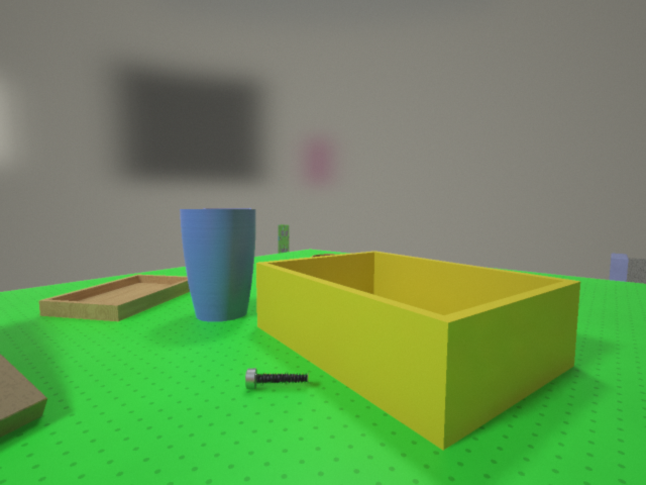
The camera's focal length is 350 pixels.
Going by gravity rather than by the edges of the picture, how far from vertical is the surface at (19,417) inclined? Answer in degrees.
26°.
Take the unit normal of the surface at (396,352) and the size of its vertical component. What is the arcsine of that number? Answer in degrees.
0°.
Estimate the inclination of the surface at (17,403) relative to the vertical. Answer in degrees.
63°.
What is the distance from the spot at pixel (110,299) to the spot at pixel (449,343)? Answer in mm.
365 millimeters.
